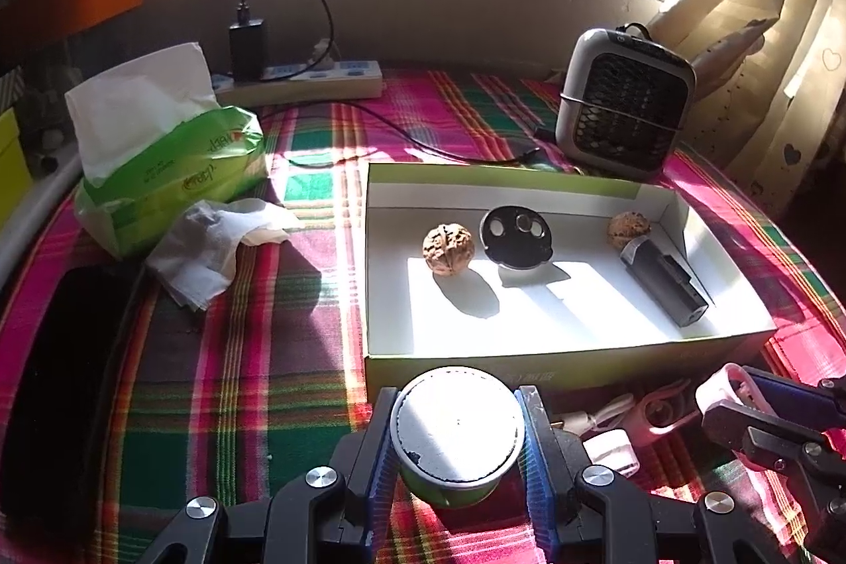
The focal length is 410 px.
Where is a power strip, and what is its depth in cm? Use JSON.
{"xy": [348, 81], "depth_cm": 38.6}
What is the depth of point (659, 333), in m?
0.226
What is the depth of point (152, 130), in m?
0.200
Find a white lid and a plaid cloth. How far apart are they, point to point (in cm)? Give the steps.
White lid: at (455, 419), depth ~ 9.9 cm
Plaid cloth: at (238, 398), depth ~ 16.3 cm
Offset across the image ~ 10.0 cm
Depth offset = 16.3 - 9.9 = 6.4 cm
Total distance = sqrt(offset across the image**2 + depth offset**2) = sqrt(10.0**2 + 6.4**2) = 11.9 cm
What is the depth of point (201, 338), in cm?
17.9
